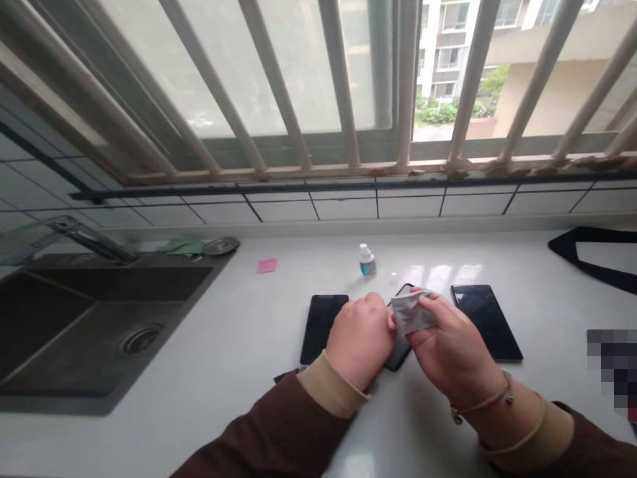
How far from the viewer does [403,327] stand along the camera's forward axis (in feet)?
0.924

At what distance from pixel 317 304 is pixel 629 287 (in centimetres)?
56.9

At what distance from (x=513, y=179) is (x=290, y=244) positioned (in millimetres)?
556

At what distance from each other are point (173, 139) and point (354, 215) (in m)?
0.402

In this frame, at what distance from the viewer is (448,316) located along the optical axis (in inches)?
9.30

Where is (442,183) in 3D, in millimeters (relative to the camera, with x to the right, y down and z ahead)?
(257, -155, 443)

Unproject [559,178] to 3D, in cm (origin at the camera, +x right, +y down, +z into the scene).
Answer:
(48.3, -16.5, 37.6)

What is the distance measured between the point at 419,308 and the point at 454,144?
39.3 cm

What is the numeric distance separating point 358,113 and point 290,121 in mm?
215

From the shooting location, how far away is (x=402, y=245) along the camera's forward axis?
1.763 feet

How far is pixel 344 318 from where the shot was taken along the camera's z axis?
1.008 feet

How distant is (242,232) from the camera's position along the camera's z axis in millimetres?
678

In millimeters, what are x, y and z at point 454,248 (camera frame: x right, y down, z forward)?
(321, 29, 494)

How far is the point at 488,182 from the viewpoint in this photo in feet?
1.368

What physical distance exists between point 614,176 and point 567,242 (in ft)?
0.627

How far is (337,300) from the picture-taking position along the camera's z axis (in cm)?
42.7

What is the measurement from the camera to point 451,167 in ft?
1.361

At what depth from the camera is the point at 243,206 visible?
0.620 metres
